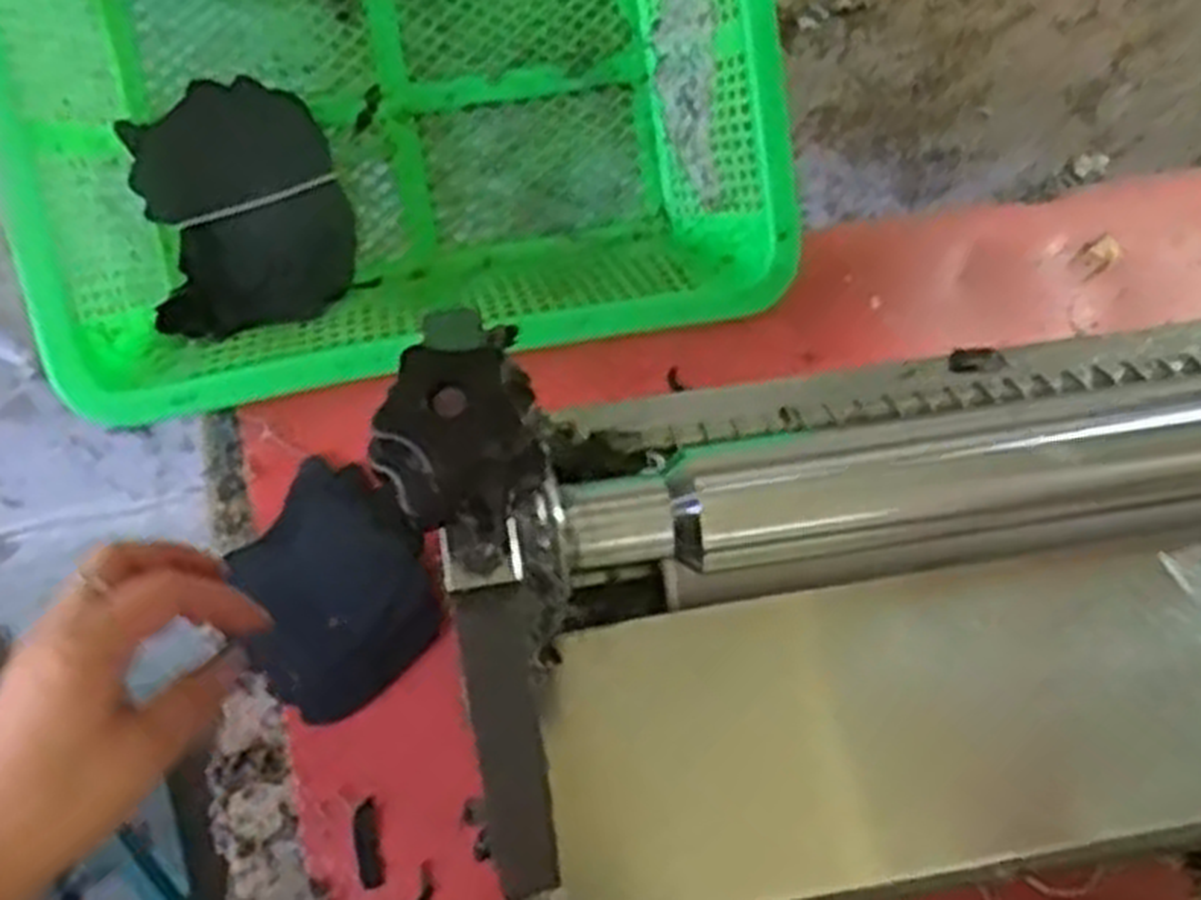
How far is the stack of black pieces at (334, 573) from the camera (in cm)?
60.2
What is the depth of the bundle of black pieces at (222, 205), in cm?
66.4
